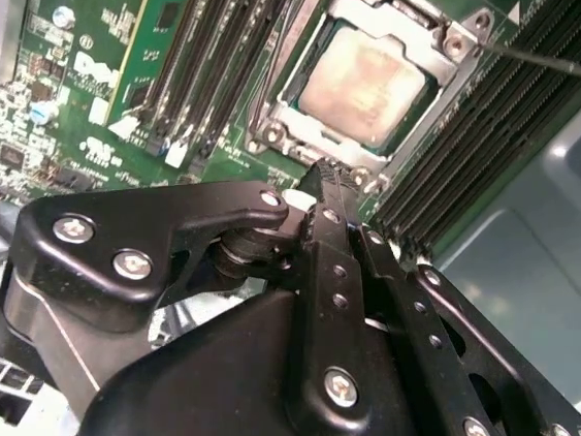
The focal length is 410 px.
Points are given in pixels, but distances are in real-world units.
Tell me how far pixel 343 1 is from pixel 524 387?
13.9 cm

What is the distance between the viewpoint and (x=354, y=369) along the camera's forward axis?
0.219 feet

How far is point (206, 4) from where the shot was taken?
160 millimetres

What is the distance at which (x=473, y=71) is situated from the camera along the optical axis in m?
0.171

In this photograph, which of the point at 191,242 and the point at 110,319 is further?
the point at 191,242

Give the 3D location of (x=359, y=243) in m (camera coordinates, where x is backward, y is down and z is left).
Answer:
(-0.121, 0.007, -0.020)

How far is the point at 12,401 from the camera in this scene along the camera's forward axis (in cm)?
20.9

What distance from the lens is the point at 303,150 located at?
0.188 meters

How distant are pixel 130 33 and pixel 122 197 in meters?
0.117

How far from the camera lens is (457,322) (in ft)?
0.349

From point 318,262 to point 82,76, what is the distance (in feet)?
0.495

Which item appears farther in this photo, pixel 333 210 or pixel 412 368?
pixel 333 210

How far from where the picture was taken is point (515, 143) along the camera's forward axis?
185 millimetres

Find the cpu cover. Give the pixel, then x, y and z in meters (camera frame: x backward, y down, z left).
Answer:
(360, 87), at (-0.170, -0.055, -0.029)

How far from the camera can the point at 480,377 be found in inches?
3.93

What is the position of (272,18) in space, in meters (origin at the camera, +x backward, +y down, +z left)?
(-0.162, -0.080, 0.007)

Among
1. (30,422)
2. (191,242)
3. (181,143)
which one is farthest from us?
(30,422)

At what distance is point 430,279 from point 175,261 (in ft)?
0.234
